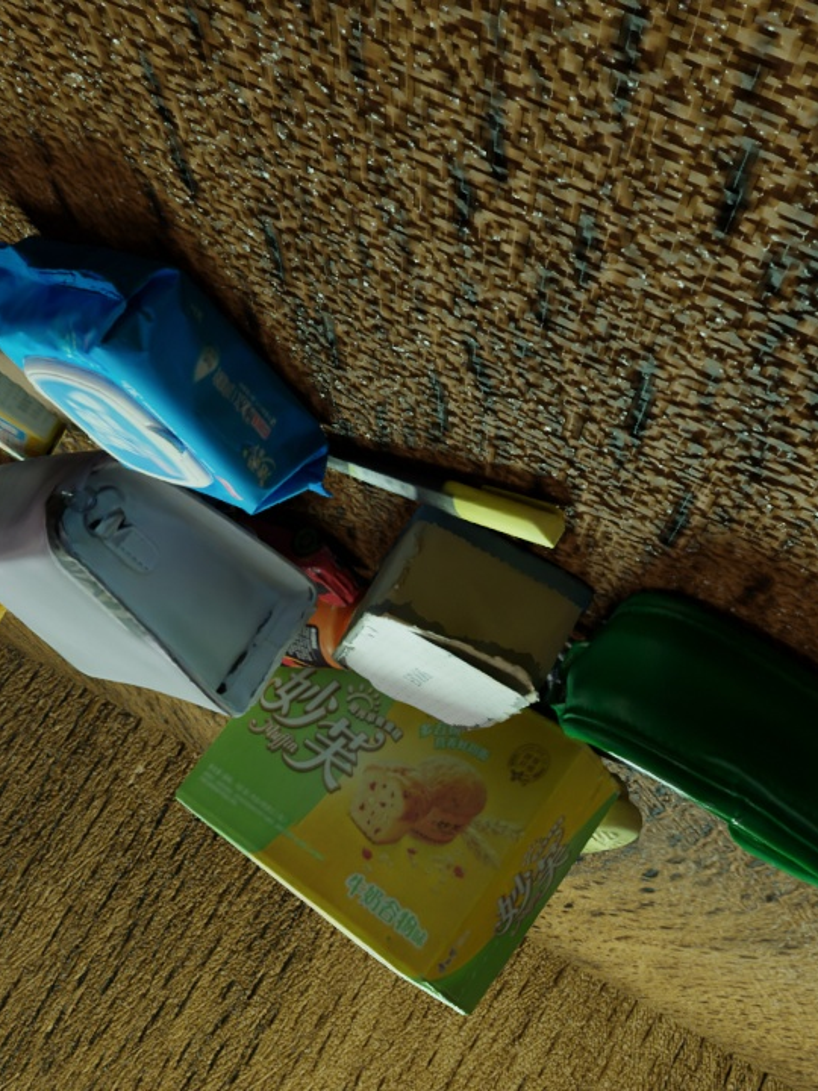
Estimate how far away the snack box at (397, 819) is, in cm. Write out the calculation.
Edge pixels: (260, 695), (549, 900)
Actual span ≈ 20.4 cm
Span in the image = sqrt((549 - 260)^2 + (900 - 695)^2) = 354 px
Focal length ≈ 1390 px
Distance = focal length * actual span / span in the image = 1390 * 20.4 / 354 = 80.1 cm
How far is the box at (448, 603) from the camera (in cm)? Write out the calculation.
Edge pixels: (369, 585), (547, 680)
Actual span ≈ 9.4 cm
Span in the image = sqrt((547 - 369)^2 + (680 - 585)^2) = 202 px
Distance = focal length * actual span / span in the image = 1390 * 9.4 / 202 = 64.7 cm
